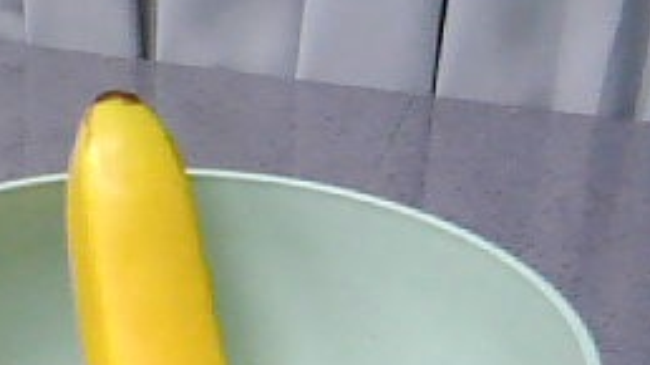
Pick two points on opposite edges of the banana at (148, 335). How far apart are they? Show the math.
Actual size ≈ 3.7 cm
Edge pixels: (85, 349), (218, 321)
Size in pixels = √((218 - 85)² + (349 - 321)²) = 136 px
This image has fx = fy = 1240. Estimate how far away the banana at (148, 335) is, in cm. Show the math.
Distance from the camera = focal length · actual size / size in pixels = 1240 · 3.7 / 136 = 33.7 cm
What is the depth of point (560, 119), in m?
0.76
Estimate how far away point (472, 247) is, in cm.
35.1
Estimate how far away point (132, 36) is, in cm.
83.7
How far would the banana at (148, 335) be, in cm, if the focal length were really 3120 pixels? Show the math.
Distance from the camera = focal length · actual size / size in pixels = 3120 · 3.7 / 136 = 84.9 cm
